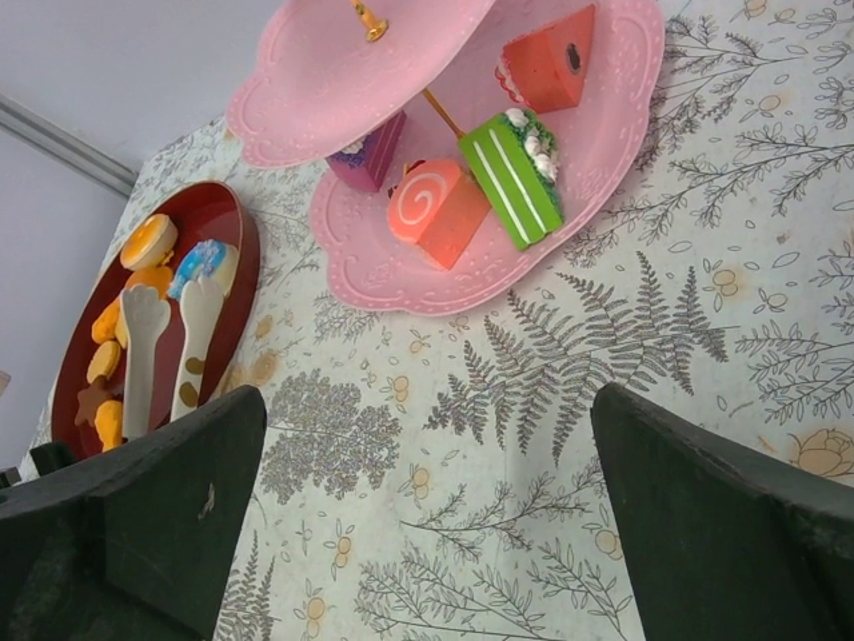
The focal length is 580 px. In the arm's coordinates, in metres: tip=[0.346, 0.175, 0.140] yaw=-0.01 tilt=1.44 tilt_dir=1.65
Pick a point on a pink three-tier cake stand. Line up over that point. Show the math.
Pink three-tier cake stand: at (344, 72)
Going straight down, the gripper lands at: (622, 501)
Offset right in the image ≈ -0.074 m
Offset up in the image ≈ 0.221 m
Image right, in the arm's axes = (cos(yaw), sin(yaw)) = (cos(-0.01), sin(-0.01)) = (1.000, -0.010)
Image up, in the arm's axes = (-sin(yaw), cos(yaw)) = (0.010, 1.000)
Move = offset right * image right + offset up * image up = -0.074 * (1.000, -0.010) + 0.221 * (0.010, 1.000) = (-0.072, 0.222) m
Goal = tip + move = (0.346, 0.175) + (-0.072, 0.222) = (0.274, 0.397) m
Length of the move = sqrt((-0.072)^2 + 0.222^2) = 0.233 m
Lined up before the move (within 0.02 m)? 0.233 >= 0.02, so no
